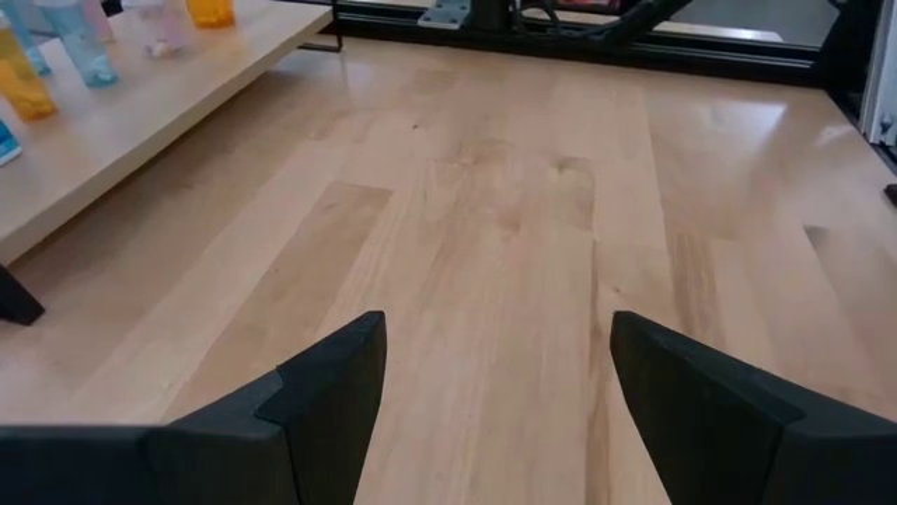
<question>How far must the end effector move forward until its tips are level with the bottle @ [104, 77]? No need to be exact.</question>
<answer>26 cm</answer>
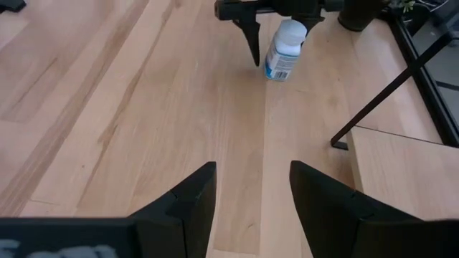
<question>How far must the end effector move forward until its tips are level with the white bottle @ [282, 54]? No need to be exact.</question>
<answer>26 cm</answer>
